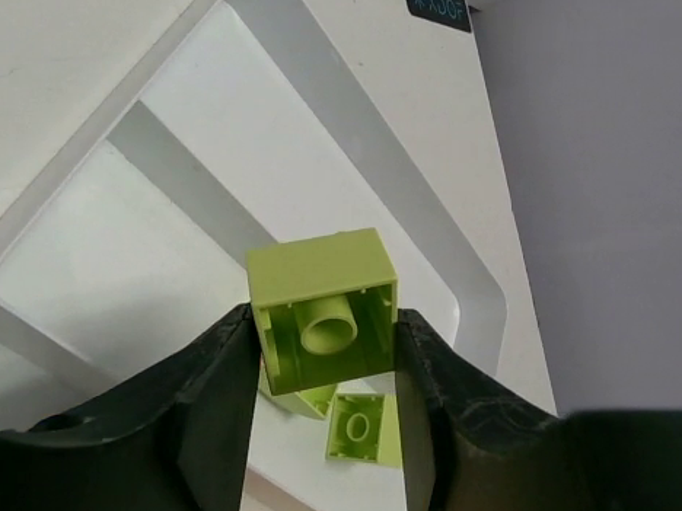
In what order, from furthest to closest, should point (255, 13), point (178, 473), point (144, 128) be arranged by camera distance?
point (255, 13)
point (144, 128)
point (178, 473)

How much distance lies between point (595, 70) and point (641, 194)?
0.119m

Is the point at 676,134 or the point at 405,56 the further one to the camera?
the point at 676,134

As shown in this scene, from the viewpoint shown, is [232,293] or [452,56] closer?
[232,293]

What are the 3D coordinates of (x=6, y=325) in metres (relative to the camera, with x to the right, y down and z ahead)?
(-0.095, 0.020, 0.162)

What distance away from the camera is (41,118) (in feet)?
0.638

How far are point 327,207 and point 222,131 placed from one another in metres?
0.074

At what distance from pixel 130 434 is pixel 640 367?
56.1 cm

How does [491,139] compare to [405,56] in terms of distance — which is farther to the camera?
[491,139]

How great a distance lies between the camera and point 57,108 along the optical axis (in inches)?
7.86

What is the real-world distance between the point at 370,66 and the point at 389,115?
33 millimetres

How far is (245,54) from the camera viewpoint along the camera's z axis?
27.3cm

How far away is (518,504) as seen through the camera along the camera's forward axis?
0.158 ft

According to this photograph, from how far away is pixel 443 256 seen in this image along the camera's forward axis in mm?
370

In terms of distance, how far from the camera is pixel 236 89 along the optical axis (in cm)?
26.6

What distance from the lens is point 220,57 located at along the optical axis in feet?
0.856

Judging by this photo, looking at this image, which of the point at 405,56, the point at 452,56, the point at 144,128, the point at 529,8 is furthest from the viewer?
the point at 529,8

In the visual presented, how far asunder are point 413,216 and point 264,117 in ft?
0.383

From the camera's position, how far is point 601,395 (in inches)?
21.82

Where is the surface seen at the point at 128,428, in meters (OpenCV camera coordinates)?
(-0.027, 0.022, 0.072)

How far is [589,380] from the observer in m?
0.560

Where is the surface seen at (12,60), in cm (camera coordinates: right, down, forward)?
(-10.9, -6.5, 19.0)

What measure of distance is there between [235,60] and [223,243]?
0.089 meters
